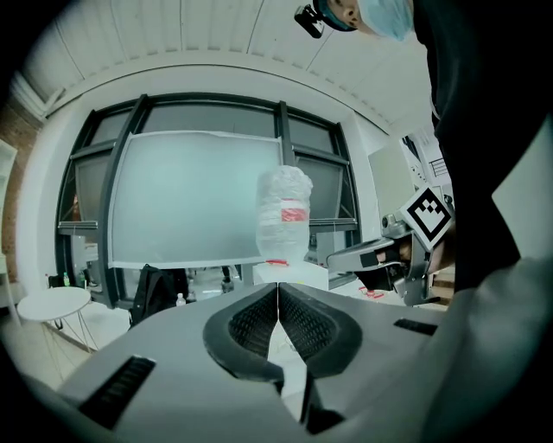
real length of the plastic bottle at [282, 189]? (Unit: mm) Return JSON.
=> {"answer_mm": 460}
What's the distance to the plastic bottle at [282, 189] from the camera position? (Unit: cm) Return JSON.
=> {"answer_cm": 60.0}
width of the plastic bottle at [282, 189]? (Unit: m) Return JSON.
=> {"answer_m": 0.256}
